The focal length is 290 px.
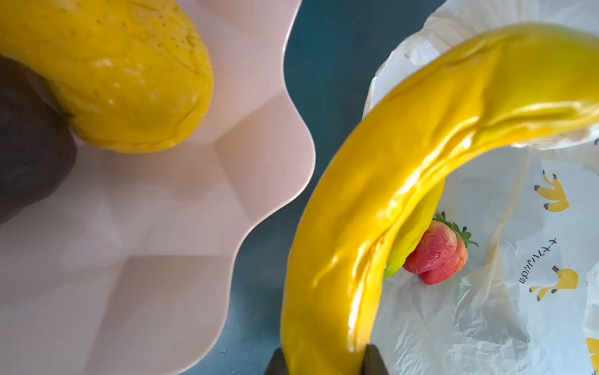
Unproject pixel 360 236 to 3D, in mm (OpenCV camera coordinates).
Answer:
(15, 11, 67)

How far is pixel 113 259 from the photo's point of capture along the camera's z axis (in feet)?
0.45

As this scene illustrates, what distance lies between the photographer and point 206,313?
12.9cm

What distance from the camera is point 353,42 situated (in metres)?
0.27

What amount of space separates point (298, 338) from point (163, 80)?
100 millimetres

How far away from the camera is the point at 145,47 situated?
0.11 meters

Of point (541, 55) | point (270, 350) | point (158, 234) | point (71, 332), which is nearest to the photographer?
point (541, 55)

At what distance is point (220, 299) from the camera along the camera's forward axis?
133 mm

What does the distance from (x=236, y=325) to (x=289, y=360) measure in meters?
0.15

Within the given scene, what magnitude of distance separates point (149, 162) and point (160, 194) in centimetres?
1.7

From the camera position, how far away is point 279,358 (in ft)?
0.24

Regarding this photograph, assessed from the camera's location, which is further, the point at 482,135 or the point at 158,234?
the point at 158,234

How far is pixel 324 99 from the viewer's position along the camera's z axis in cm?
24.8

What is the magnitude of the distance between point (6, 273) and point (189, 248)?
0.215 feet

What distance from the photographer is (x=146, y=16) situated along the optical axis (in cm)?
11.2

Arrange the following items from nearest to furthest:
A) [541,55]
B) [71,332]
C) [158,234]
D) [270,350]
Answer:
1. [541,55]
2. [71,332]
3. [158,234]
4. [270,350]

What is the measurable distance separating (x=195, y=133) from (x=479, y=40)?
139 millimetres

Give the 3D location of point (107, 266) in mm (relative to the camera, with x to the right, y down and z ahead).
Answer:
(-87, 34, 135)

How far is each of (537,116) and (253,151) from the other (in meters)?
0.12

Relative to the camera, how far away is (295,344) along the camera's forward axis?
70mm

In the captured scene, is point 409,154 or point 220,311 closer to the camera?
point 409,154

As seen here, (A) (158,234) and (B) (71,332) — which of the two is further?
(A) (158,234)

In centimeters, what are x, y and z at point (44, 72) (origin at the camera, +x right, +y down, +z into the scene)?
(-8.0, -3.3, 9.9)
